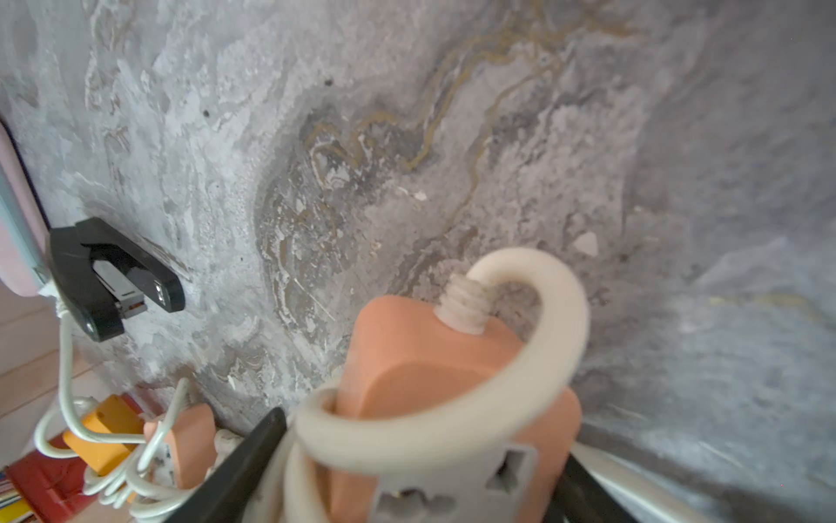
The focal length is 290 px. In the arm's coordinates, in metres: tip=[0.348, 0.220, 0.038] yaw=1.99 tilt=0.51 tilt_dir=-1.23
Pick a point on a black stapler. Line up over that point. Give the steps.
Black stapler: at (106, 275)
Spot straight below the gripper: (434, 370)
Gap right in the image ≈ -0.211 m
Gap up in the image ≈ 0.000 m
Image right, in the arm's axes = (cos(yaw), sin(yaw)) = (cos(1.99), sin(1.99)) = (-0.407, 0.913)
Image up, in the arm's axes = (-sin(yaw), cos(yaw)) = (-0.913, -0.407)
Move = gap right × image right + gap up × image up = -0.211 × (-0.407, 0.913) + 0.000 × (-0.913, -0.407) = (0.086, -0.193) m
New position = tip + move = (0.348, 0.220) + (0.086, -0.193) = (0.434, 0.027) m
Length of the move = √(0.086² + (-0.193)²) = 0.211 m
Lined up already (within 0.02 m)? 0.211 ≥ 0.02, so no
